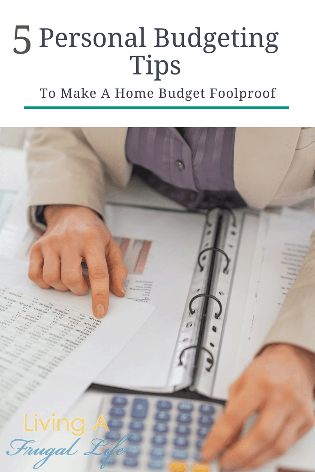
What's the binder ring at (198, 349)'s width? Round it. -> 4 centimeters
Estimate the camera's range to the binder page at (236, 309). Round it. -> 66 centimeters
